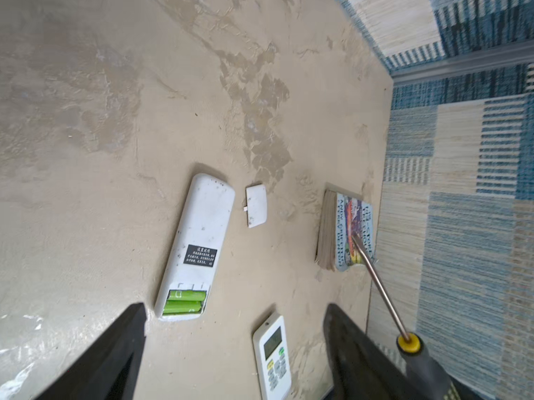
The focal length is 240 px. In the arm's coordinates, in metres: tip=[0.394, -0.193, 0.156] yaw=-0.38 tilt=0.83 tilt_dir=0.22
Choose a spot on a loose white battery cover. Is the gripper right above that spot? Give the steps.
Loose white battery cover: pixel (256, 205)
Going straight down, the gripper lands at: (116, 242)
Offset right in the picture ≈ 0.165 m
Offset up in the picture ≈ 0.014 m
Picture right, in the arm's axes = (cos(yaw), sin(yaw)) = (cos(-0.38), sin(-0.38)) = (0.929, -0.371)
Picture up, in the arm's axes = (-sin(yaw), cos(yaw)) = (0.371, 0.929)
Move = offset right × picture right + offset up × picture up = 0.165 × (0.929, -0.371) + 0.014 × (0.371, 0.929) = (0.158, -0.048) m
Target = tip + move = (0.394, -0.193) + (0.158, -0.048) = (0.552, -0.241) m
Length of the move = √(0.158² + (-0.048)²) = 0.165 m
Lined up (within 0.02 m)? 0.165 ≥ 0.02, so no
